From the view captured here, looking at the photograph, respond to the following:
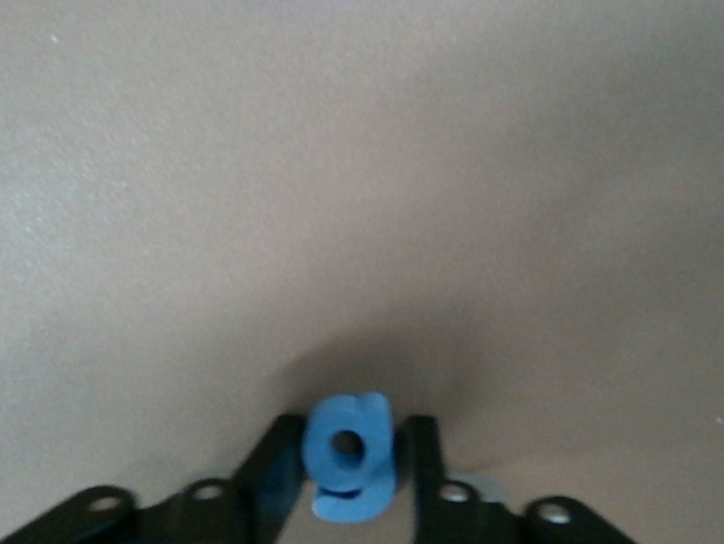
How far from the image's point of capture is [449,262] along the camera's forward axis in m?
0.146

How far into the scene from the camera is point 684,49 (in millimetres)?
132

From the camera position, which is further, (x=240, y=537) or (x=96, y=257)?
(x=96, y=257)

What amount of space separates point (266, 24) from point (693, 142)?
4.28 inches

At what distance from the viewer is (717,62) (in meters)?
0.133

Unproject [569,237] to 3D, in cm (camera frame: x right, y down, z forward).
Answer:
(5.3, -0.9, 14.4)

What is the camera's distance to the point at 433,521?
0.108 meters

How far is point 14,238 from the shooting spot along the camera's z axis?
0.148 meters

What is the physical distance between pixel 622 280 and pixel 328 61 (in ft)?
0.305

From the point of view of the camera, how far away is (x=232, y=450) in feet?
0.525

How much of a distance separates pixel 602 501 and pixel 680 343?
0.164ft

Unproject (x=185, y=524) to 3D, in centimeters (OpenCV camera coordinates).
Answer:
(-3.2, 4.6, 10.9)

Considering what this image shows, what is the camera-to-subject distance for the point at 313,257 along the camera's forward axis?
14.7 cm

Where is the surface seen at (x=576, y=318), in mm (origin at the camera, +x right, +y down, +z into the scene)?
(57, 12, 149)

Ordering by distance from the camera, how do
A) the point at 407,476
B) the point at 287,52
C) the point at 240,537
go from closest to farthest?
1. the point at 240,537
2. the point at 287,52
3. the point at 407,476

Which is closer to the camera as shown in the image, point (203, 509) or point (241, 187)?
point (203, 509)

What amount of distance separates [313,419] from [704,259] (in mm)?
110

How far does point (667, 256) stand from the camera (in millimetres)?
144

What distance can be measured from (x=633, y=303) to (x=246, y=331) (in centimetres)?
10.2

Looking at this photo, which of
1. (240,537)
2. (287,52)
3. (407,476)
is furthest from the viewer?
(407,476)

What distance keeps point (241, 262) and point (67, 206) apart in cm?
4.6

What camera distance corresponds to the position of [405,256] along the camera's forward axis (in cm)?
14.6

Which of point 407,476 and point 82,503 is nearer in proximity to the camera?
point 82,503
